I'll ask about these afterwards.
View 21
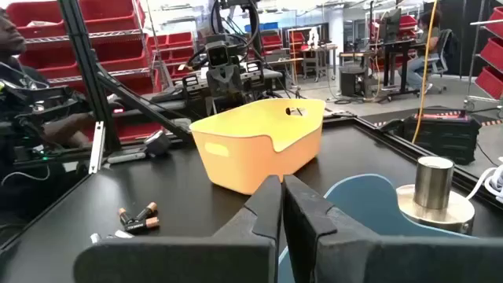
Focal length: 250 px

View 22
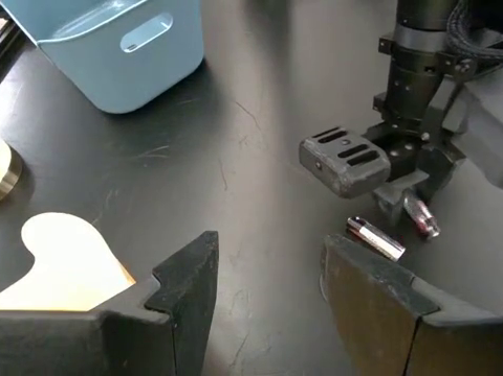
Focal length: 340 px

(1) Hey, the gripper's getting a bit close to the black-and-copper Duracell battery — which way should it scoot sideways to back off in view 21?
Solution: right
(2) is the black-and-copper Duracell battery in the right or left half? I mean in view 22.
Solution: right
